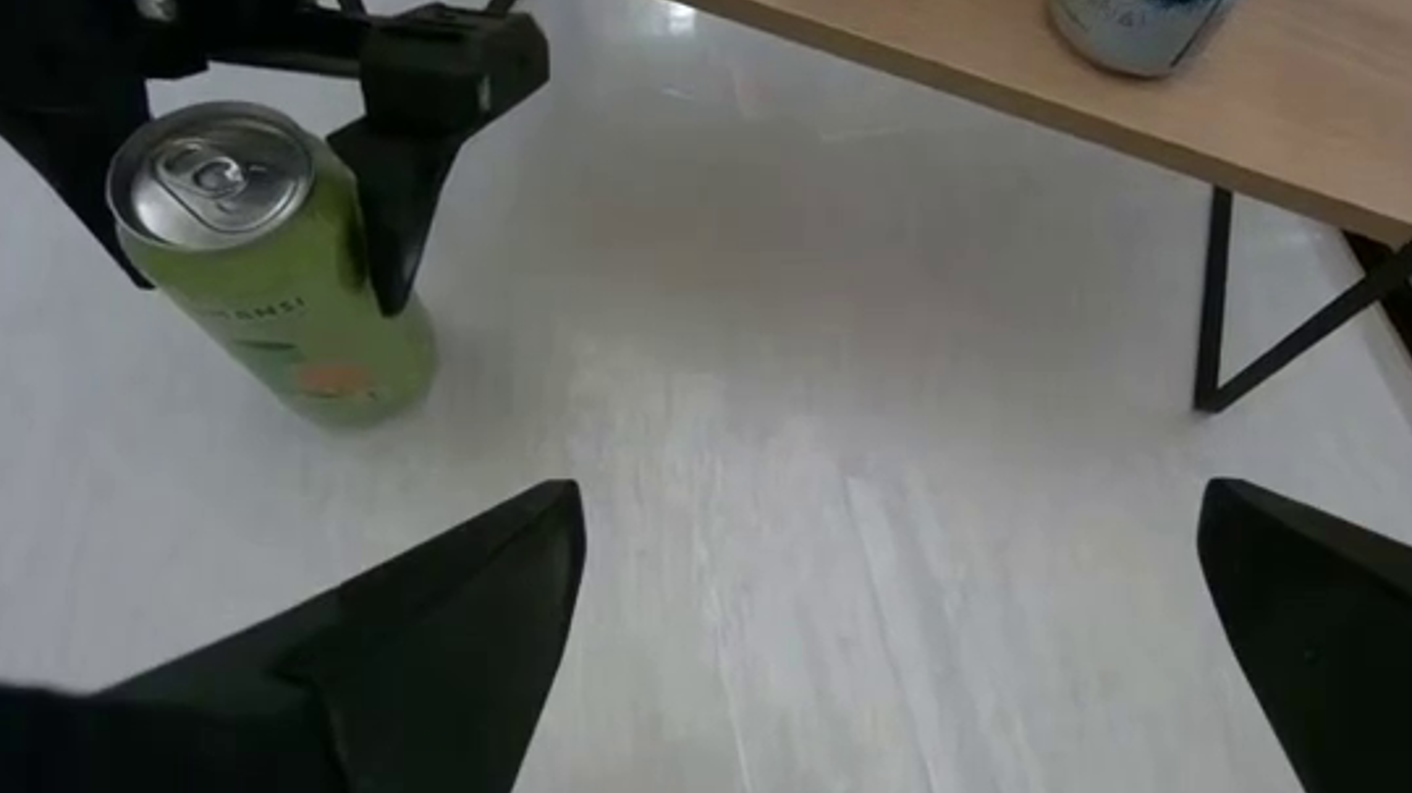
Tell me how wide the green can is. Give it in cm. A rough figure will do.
6
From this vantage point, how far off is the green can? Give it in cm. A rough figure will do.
24
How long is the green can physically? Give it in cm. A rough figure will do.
13
